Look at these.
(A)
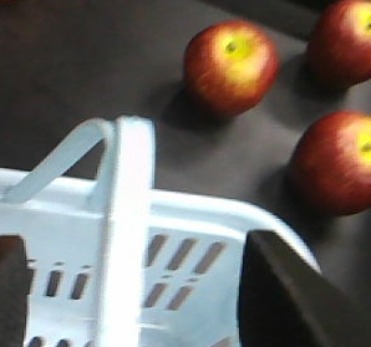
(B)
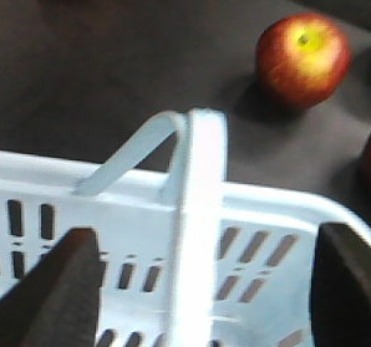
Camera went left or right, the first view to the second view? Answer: left
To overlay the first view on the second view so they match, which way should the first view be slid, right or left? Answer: right
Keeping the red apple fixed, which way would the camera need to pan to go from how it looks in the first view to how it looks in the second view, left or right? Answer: left
